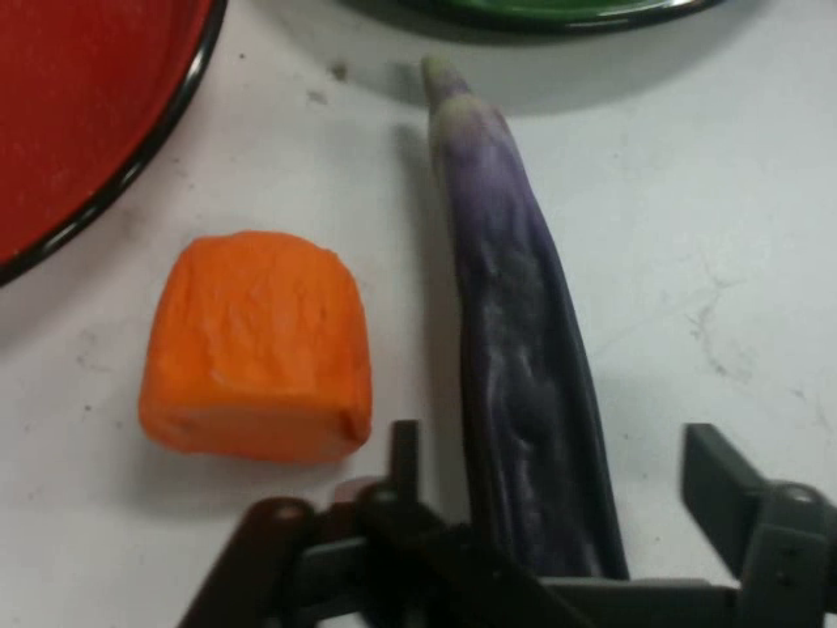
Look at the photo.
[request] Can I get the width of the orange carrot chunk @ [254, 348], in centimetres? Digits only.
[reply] 5.5
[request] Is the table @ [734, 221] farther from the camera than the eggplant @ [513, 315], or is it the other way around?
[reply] table
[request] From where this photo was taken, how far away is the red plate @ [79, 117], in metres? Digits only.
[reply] 0.262
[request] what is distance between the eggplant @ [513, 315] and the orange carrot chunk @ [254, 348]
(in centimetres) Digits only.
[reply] 6.8
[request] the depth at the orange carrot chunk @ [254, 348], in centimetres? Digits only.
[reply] 19.1
